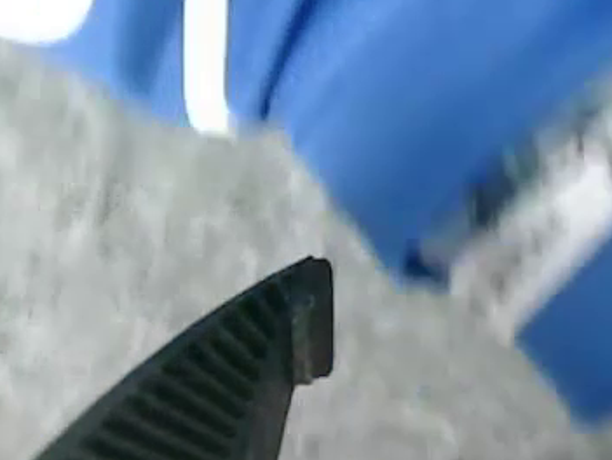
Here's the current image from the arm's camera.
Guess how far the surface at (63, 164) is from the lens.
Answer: 14.8 cm
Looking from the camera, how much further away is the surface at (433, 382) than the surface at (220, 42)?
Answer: 4.0 cm
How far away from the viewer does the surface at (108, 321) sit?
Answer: 17.0 cm
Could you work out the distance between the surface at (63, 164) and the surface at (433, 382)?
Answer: 8.4 cm
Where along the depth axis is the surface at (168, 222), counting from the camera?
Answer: 15.2 cm
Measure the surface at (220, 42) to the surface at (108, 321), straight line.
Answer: 7.1 cm
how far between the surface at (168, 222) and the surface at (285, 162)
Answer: 2.7 cm
